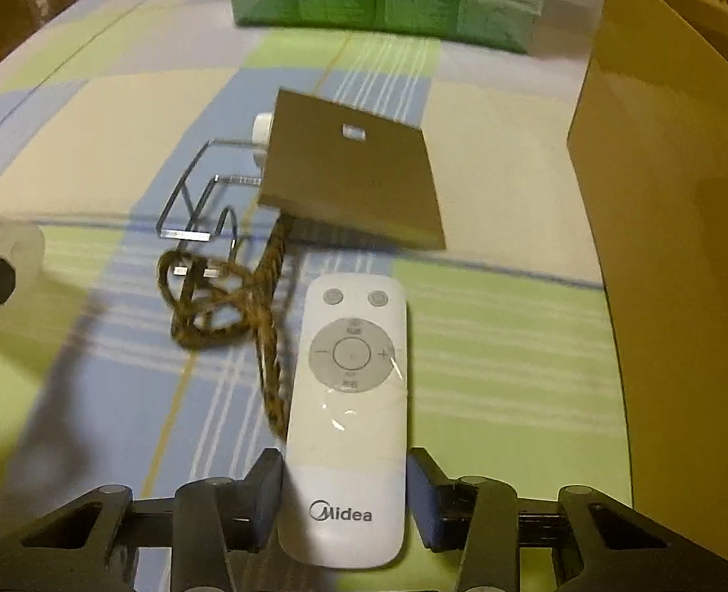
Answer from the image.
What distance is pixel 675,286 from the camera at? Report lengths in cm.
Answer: 14.5 cm
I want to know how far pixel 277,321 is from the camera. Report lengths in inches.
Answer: 8.0 in
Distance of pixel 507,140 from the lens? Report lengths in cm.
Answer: 28.3 cm
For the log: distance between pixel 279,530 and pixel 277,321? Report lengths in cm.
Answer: 9.5 cm
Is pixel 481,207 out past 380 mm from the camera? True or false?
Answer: False
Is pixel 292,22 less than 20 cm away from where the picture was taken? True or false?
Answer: False
